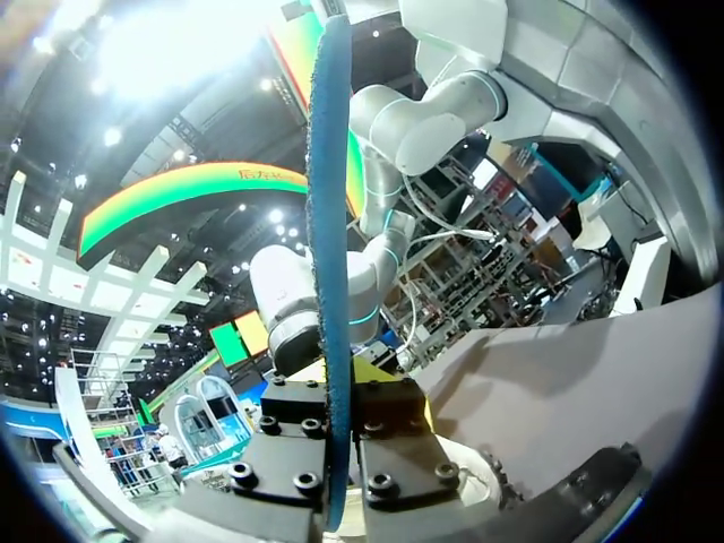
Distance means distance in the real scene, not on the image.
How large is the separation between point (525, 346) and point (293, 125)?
5576 mm

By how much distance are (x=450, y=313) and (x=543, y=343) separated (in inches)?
79.86

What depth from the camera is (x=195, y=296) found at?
565.8 cm

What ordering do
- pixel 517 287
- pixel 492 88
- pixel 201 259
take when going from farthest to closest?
pixel 201 259 → pixel 517 287 → pixel 492 88

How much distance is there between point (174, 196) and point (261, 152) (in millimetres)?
2291

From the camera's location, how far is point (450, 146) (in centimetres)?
35.9

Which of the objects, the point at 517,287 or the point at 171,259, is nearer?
the point at 517,287

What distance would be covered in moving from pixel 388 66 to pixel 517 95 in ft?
18.978

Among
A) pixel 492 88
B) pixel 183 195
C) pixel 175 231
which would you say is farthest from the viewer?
pixel 175 231

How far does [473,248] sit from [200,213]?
5.134 meters

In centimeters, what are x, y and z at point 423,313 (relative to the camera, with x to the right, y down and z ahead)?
(72.8, 45.0, 238.0)

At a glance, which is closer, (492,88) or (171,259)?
(492,88)

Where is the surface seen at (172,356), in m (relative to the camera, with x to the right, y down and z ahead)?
(-6.745, 3.231, 6.632)

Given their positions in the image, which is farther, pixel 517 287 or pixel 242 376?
pixel 242 376

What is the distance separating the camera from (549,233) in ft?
12.360

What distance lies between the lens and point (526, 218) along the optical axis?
4.448 metres

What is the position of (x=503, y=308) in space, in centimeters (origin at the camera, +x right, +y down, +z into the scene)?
(157.8, 39.7, 213.3)

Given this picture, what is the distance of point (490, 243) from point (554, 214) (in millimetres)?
3306

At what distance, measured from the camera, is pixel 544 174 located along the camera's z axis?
367.3 centimetres

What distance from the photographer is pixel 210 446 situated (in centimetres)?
340.4

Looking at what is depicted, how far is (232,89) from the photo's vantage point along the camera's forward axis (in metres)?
3.093

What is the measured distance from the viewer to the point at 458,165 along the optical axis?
8.004ft

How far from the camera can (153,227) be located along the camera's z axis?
385.6 centimetres
